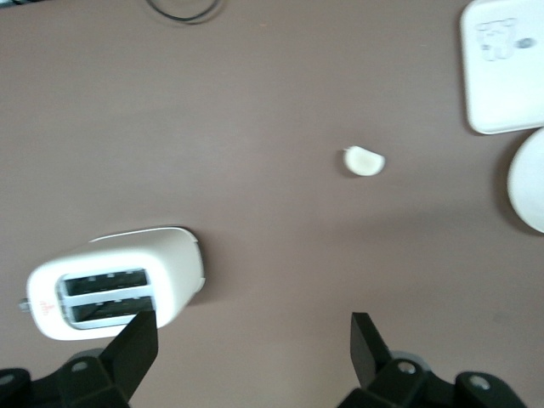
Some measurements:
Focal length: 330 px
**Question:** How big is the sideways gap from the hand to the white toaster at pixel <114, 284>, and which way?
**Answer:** left by 0.236 m

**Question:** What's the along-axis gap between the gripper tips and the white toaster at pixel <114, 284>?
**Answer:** around 0.332 m

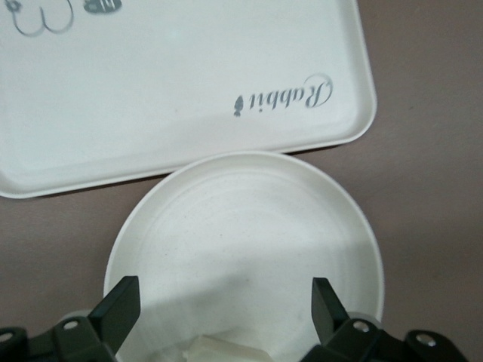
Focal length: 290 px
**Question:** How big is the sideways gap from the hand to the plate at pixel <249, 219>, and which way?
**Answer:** right by 0.015 m

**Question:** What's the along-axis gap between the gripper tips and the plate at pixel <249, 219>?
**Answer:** around 0.073 m

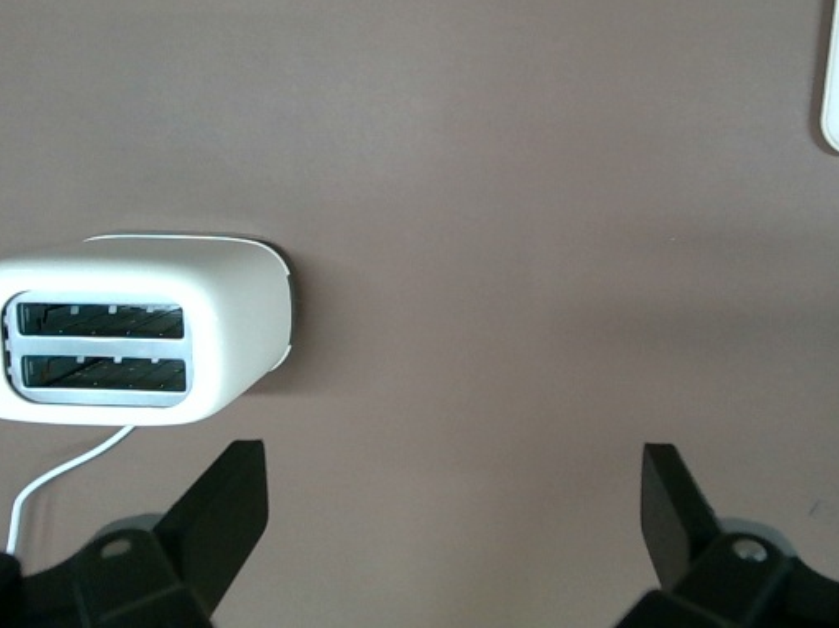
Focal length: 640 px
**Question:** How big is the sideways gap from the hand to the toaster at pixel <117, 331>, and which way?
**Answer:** left by 0.291 m

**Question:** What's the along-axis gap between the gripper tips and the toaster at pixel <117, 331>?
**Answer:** around 0.338 m

